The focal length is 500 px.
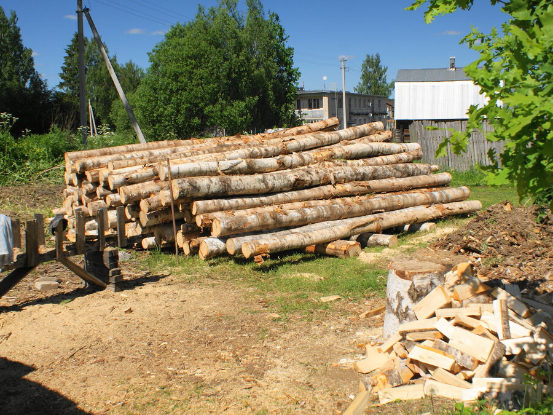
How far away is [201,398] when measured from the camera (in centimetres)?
438

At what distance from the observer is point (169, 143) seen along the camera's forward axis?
13.7 m

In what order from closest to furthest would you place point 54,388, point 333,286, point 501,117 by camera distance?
point 501,117
point 54,388
point 333,286

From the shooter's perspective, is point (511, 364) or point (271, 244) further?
point (271, 244)

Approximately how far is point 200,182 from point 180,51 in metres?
29.0

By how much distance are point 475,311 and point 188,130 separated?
107 ft

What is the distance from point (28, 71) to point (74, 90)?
41.4 ft

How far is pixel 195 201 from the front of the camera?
8.82 metres

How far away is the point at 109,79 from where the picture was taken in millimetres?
60058

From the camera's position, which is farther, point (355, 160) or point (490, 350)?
point (355, 160)

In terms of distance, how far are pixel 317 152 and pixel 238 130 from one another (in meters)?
24.8

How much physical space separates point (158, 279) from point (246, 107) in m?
29.5

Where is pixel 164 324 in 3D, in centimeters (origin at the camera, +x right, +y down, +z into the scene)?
(-137, 143, 623)

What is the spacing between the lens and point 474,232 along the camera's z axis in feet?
30.3

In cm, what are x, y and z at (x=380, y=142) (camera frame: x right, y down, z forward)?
(282, -176, 1354)

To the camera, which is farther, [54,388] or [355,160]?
[355,160]

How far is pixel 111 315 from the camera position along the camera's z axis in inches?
258

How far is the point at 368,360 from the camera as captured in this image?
4725mm

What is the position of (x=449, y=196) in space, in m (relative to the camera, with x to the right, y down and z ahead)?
(4.27, -0.27, 12.33)

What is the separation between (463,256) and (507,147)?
658cm

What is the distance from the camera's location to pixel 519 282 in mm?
7104

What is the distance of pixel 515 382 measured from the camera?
12.4ft

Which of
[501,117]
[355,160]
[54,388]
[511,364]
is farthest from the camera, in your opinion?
[355,160]
